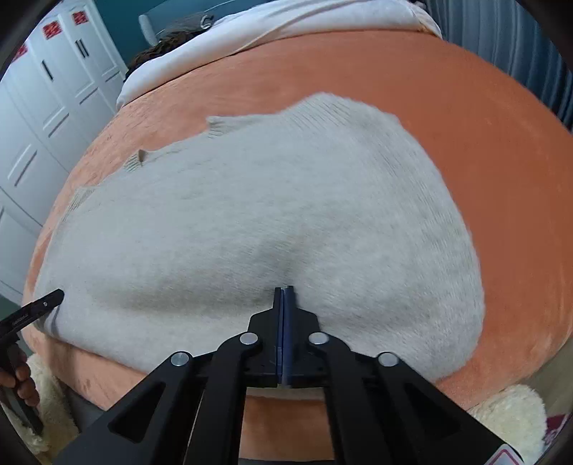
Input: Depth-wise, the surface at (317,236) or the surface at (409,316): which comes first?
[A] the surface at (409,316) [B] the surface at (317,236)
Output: A
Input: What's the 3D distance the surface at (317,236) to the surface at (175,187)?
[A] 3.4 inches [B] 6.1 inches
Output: B
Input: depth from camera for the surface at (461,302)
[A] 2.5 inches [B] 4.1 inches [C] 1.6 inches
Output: B
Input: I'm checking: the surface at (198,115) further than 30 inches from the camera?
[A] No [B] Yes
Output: A
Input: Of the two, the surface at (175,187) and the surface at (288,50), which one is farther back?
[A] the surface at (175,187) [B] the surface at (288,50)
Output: B
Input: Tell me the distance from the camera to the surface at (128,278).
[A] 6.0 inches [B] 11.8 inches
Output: A
